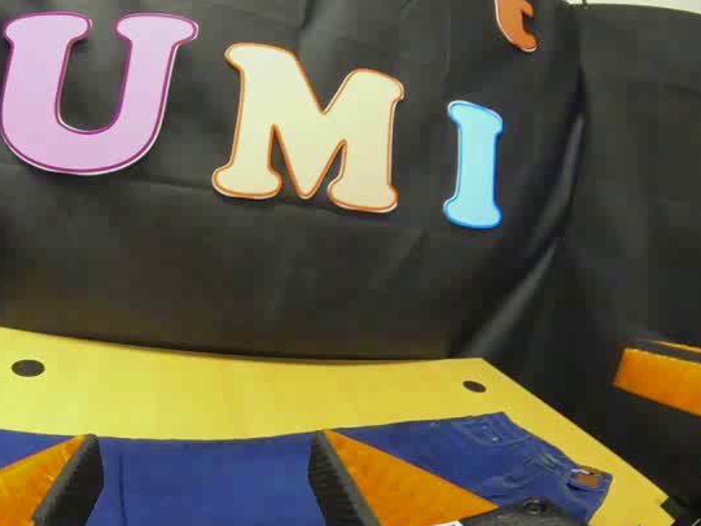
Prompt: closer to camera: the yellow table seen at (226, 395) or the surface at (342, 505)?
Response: The surface at (342, 505)

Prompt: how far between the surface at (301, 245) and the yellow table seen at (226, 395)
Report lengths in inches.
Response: Approx. 11.3 inches

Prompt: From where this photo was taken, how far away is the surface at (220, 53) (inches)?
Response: Approx. 20.3 inches

